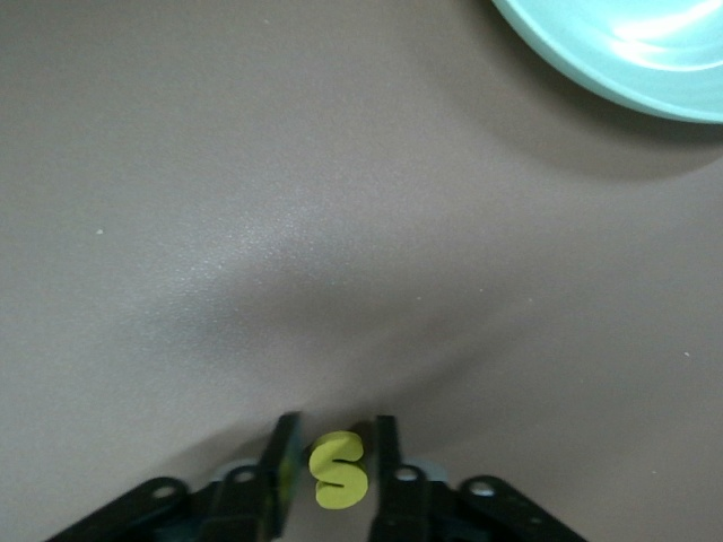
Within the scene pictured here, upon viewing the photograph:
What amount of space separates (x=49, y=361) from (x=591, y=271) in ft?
0.683

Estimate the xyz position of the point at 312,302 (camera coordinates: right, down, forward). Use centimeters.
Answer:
(-2.0, 1.0, 16.5)

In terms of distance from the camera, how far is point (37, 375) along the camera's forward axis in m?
0.154

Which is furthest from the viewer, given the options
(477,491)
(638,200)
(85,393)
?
(638,200)

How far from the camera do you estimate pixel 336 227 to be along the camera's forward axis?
0.548ft

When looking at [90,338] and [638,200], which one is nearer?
[90,338]

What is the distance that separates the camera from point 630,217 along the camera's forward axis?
17.9 centimetres

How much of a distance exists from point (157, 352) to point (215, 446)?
0.040m

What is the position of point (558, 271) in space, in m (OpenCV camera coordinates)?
(0.078, -0.002, 0.175)

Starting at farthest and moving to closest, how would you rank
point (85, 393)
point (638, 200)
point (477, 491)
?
point (638, 200)
point (85, 393)
point (477, 491)

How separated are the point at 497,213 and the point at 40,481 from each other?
19.4cm

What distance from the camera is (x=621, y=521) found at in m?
0.173

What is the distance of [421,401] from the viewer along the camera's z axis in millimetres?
168

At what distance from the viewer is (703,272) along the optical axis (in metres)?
0.181

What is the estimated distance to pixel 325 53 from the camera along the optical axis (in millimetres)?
169

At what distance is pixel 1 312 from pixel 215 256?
0.076 meters

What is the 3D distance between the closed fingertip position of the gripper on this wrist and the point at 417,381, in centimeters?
3.8

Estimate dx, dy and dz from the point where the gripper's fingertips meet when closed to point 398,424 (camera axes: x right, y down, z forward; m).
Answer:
(0.023, -0.006, 0.003)

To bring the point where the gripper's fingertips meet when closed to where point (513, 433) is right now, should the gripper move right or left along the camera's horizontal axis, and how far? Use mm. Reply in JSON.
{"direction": "right", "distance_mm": 68}

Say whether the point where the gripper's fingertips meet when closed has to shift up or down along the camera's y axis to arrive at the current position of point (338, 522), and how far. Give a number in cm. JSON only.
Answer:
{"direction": "down", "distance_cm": 3.0}

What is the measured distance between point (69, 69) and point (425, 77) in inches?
5.24

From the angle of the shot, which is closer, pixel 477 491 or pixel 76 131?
pixel 477 491

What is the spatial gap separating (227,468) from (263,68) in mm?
150

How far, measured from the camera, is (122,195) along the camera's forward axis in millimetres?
160

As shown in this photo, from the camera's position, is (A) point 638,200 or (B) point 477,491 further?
(A) point 638,200

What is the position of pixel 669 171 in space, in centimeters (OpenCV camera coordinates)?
(12.8, -4.4, 18.2)

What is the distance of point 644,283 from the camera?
7.02 inches
